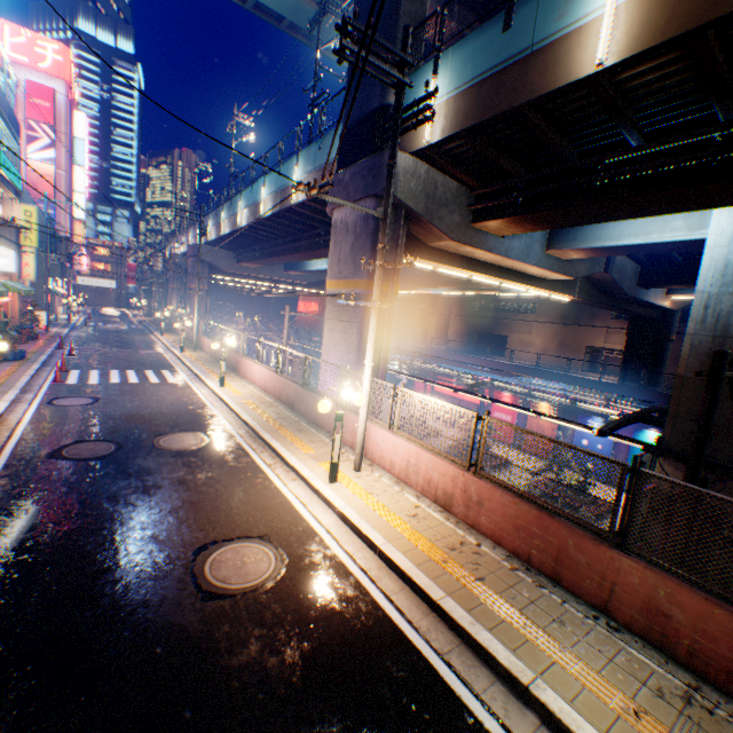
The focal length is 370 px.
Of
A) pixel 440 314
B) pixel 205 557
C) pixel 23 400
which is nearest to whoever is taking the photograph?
pixel 205 557

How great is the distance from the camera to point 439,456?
7.71 m

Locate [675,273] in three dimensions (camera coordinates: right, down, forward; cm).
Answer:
(1882, -569, 2234)

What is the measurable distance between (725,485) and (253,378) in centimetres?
1855

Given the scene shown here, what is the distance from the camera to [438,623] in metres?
5.02

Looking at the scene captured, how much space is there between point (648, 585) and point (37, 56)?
7138 cm

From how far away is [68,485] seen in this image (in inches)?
293

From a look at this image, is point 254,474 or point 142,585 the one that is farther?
point 254,474

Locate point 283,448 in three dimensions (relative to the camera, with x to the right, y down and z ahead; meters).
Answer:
(-2.29, 2.26, 10.10)

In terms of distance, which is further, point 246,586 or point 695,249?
point 695,249

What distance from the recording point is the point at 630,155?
976 centimetres

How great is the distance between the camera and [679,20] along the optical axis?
6453mm

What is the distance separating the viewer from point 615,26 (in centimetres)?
727

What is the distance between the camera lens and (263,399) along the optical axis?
15.1m

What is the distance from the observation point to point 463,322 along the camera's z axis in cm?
6253

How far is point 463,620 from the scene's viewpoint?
4.88 meters

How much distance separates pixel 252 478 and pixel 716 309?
15.8 meters

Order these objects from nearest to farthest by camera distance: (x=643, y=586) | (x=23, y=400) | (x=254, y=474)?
(x=643, y=586) → (x=254, y=474) → (x=23, y=400)

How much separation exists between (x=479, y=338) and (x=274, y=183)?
1874 inches

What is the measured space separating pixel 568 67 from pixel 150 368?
20965 mm

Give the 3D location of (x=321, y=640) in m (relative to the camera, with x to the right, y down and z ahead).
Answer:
(-0.57, 3.43, 4.58)

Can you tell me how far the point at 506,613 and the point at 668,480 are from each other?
2.75m

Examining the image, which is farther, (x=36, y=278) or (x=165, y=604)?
(x=36, y=278)
